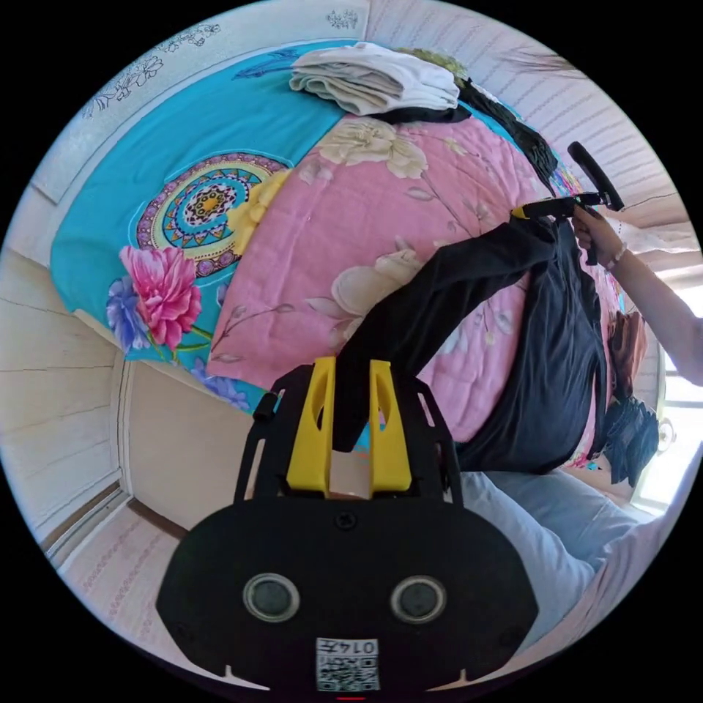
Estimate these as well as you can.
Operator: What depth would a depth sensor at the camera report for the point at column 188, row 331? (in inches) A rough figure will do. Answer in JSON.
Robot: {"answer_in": 7}
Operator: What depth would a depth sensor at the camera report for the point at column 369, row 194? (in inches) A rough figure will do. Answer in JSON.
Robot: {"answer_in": 8}
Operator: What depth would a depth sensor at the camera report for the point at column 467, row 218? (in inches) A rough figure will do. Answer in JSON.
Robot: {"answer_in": 9}
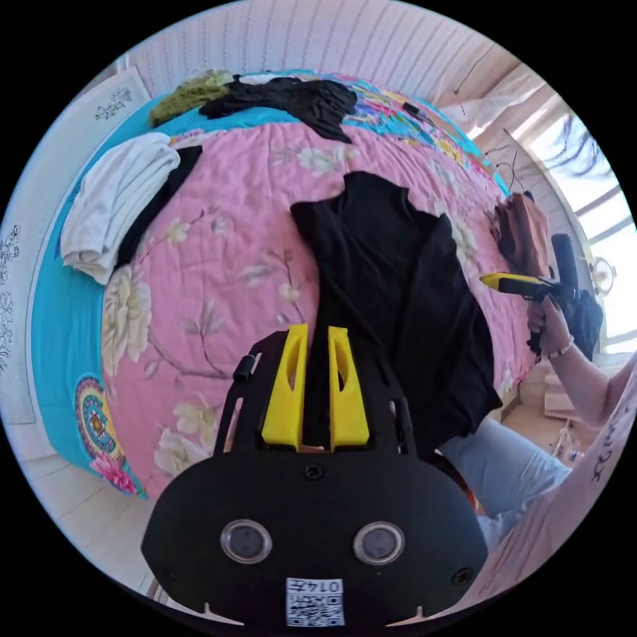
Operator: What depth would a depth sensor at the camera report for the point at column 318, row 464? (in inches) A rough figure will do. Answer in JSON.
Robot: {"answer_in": 2}
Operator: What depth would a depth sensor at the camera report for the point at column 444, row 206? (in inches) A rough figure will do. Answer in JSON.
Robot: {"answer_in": 16}
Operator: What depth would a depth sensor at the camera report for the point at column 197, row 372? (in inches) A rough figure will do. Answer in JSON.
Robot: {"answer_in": 9}
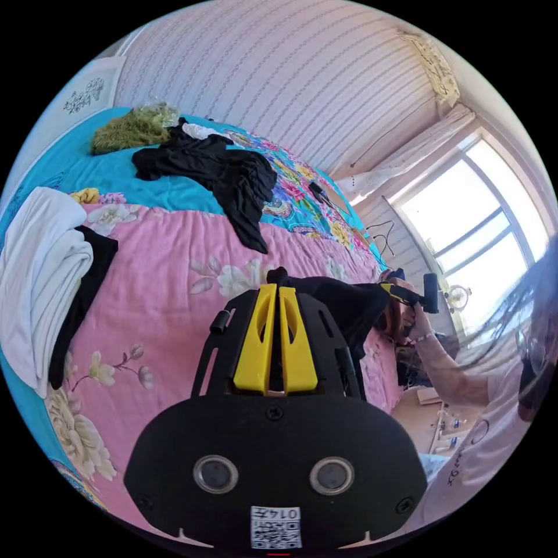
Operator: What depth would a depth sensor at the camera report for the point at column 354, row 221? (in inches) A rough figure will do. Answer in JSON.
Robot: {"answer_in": 51}
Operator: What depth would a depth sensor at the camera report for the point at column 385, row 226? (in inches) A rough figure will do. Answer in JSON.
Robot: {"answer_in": 71}
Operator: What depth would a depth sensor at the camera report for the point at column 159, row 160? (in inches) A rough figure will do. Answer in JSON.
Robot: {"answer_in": 13}
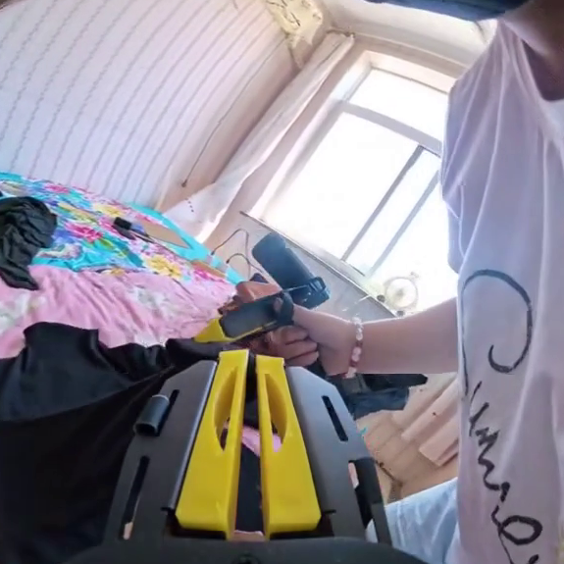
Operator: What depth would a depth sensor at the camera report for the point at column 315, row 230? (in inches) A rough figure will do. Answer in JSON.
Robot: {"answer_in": 97}
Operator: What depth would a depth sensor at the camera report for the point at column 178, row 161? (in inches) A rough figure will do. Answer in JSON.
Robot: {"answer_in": 83}
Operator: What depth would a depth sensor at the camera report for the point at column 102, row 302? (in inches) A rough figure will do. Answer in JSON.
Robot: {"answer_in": 25}
